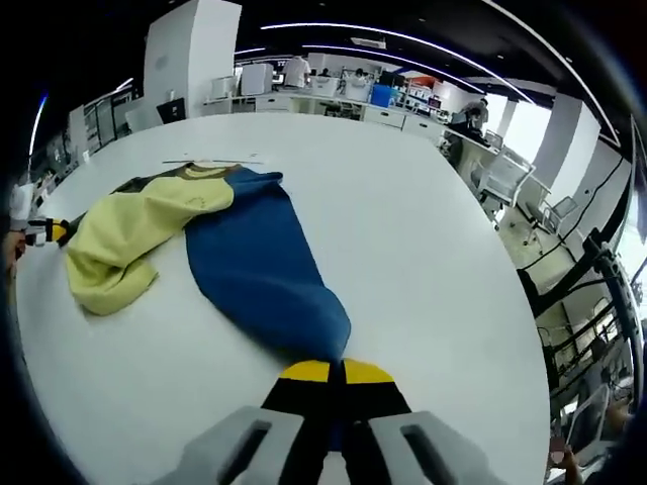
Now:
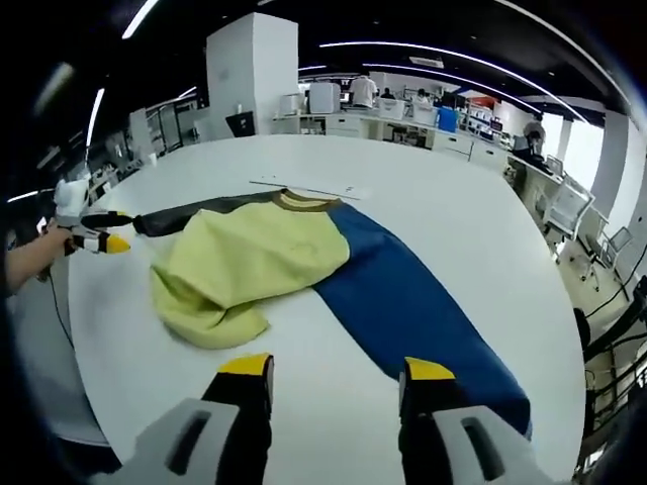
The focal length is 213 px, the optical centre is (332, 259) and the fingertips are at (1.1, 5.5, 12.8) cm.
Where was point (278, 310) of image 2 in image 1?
[164, 257]
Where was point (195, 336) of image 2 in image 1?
[99, 302]
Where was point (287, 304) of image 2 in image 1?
[171, 251]
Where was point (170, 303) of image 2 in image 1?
[82, 281]
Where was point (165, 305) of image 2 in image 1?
[77, 284]
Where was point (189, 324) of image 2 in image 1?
[94, 293]
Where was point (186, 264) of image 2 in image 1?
[90, 238]
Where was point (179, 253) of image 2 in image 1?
[85, 230]
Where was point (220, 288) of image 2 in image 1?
[117, 249]
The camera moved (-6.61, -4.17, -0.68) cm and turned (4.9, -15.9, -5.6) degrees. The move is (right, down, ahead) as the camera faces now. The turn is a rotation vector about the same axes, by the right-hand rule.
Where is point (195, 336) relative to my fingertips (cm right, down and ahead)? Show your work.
Same point in image 1: (99, 302)
Lens distortion: too large to triangulate
Depth by eye ≈ 17.8 cm
Right of the camera ≈ -14.3 cm
Down from the camera ≈ 8.0 cm
Offset = (right, down, depth) − fingertips = (-14.3, 8.0, 17.8) − (1.1, 5.5, 12.8) = (-15.4, 2.5, 5.0) cm
Between the fingers? no
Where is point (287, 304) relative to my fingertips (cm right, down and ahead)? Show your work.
Same point in image 1: (171, 251)
Lens distortion: too large to triangulate
Depth by eye ≈ 22.5 cm
Right of the camera ≈ -4.9 cm
Down from the camera ≈ 4.9 cm
Offset = (right, down, depth) − fingertips = (-4.9, 4.9, 22.5) − (1.1, 5.5, 12.8) = (-6.0, -0.6, 9.7) cm
Between the fingers? no
